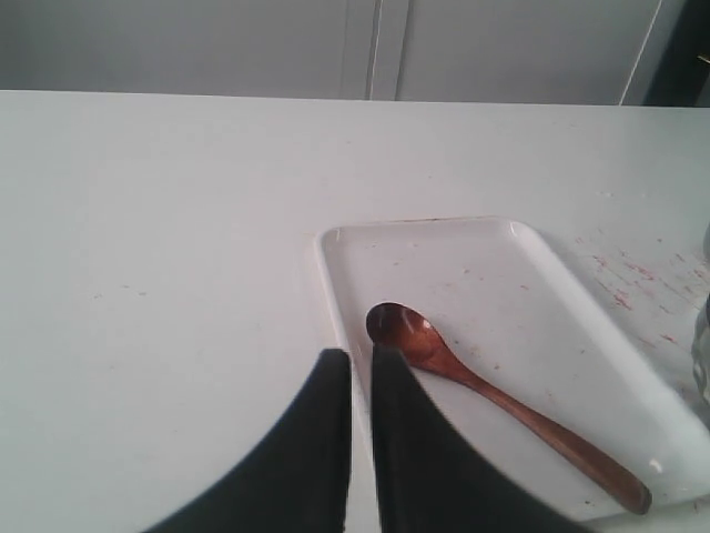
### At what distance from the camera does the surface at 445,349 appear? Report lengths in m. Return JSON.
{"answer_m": 0.352}

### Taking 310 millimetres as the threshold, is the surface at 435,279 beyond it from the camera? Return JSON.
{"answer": true}

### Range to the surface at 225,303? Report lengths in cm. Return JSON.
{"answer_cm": 38.3}

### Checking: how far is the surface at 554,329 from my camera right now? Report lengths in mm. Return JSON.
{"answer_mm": 396}

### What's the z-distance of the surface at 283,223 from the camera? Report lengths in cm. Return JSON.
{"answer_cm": 46.8}

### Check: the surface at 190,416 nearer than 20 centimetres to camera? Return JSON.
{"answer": false}

